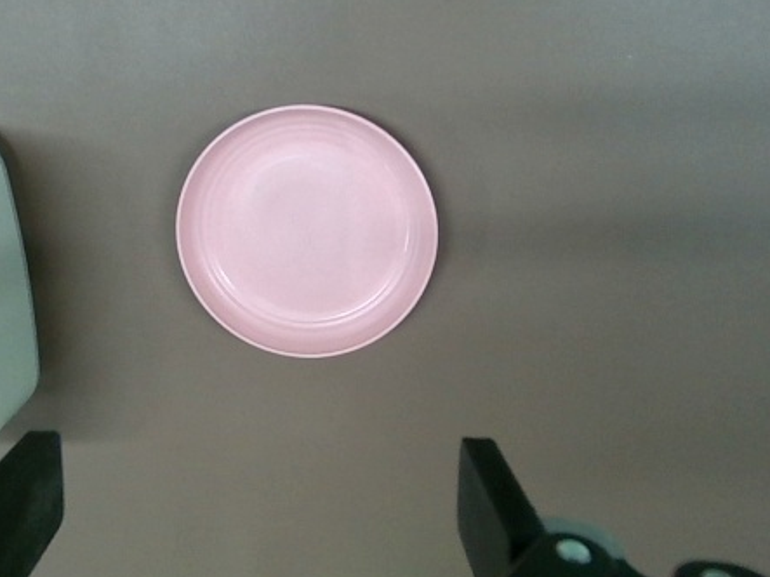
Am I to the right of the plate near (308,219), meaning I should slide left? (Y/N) N.
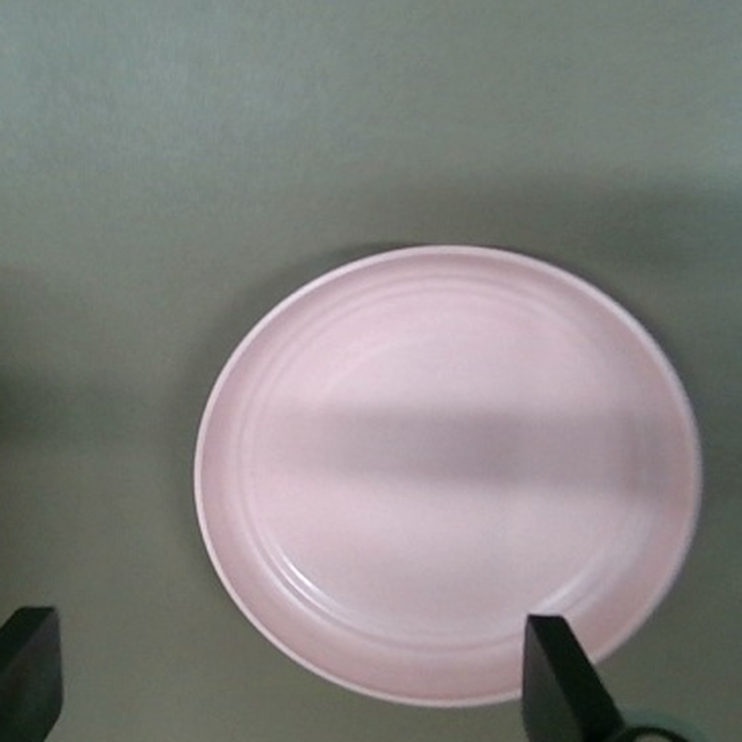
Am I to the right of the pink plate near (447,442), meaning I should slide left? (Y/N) N.
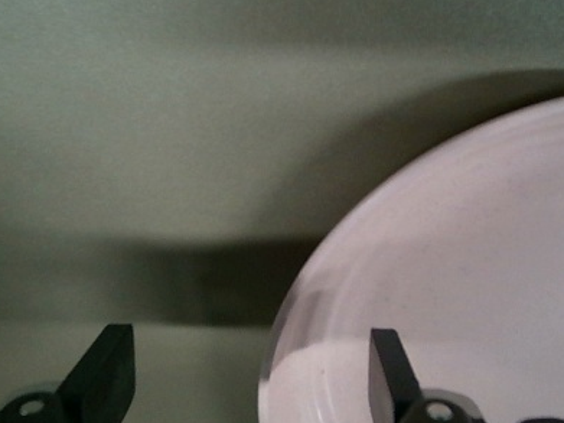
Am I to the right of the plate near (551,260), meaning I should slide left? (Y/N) N.
